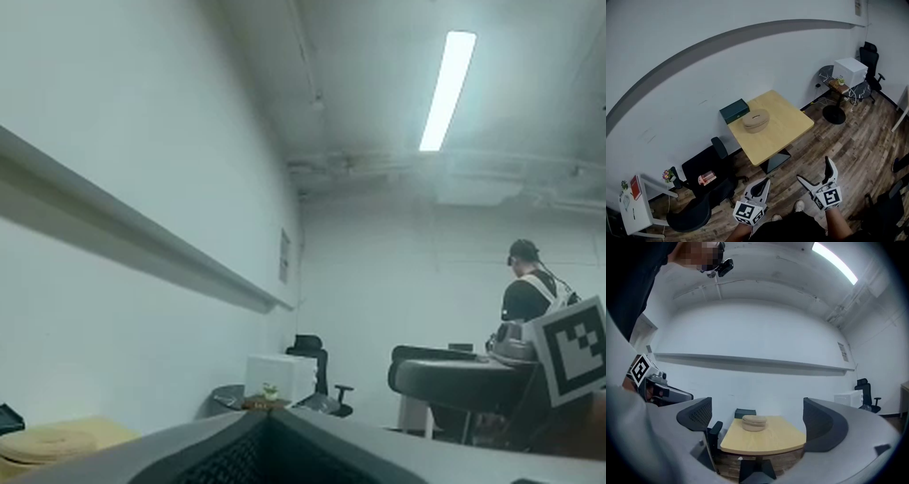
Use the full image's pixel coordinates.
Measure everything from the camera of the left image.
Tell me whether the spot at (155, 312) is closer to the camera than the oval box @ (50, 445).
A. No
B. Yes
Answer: A. No
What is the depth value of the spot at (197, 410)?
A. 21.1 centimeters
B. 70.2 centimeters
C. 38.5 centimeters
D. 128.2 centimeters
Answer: D. 128.2 centimeters
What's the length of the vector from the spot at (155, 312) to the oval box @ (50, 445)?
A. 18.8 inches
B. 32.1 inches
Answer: B. 32.1 inches
